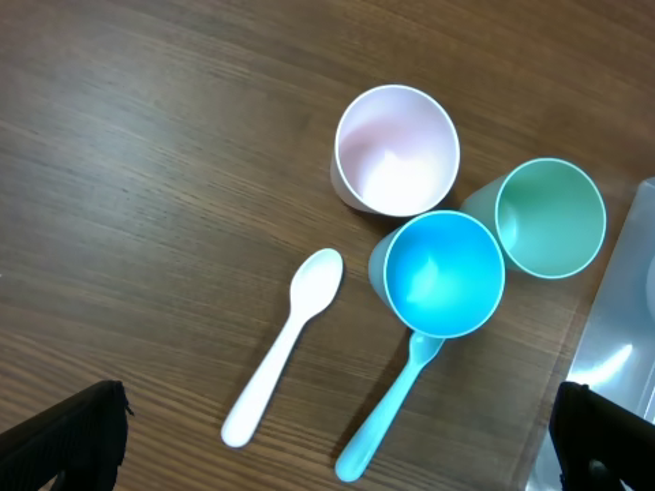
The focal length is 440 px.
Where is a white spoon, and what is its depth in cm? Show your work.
Position in the image: (318, 274)
Edges: (234, 446), (332, 250)
Size in pixels = sqrt((332 - 234)**2 + (446 - 250)**2) = 219 px
Real size ~ 15.8 cm
Distance from the camera = focal length * real size / size in pixels = 440 * 15.8 / 219 = 31.7 cm
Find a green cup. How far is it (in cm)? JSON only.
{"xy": [539, 206], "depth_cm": 33.2}
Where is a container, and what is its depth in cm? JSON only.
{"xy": [643, 363], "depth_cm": 29.3}
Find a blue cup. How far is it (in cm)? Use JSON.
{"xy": [437, 263], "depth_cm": 33.4}
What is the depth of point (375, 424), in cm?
33.4
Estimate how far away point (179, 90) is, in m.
0.321
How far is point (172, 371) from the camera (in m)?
0.316
